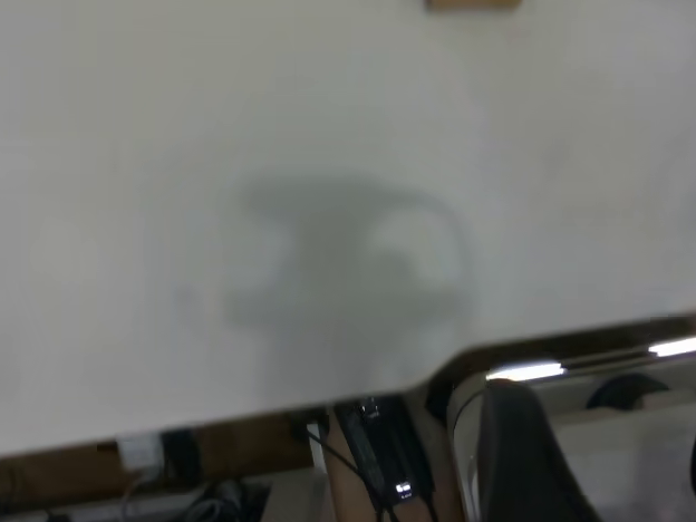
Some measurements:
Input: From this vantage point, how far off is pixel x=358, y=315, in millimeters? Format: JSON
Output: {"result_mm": 508}
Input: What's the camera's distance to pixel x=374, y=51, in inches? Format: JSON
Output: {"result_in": 19.3}
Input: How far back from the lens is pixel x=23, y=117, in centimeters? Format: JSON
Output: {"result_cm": 50.6}
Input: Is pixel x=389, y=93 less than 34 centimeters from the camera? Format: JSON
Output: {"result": false}
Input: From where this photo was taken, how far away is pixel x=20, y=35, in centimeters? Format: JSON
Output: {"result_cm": 50.0}
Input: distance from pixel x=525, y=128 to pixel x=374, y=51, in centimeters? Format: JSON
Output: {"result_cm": 12.2}
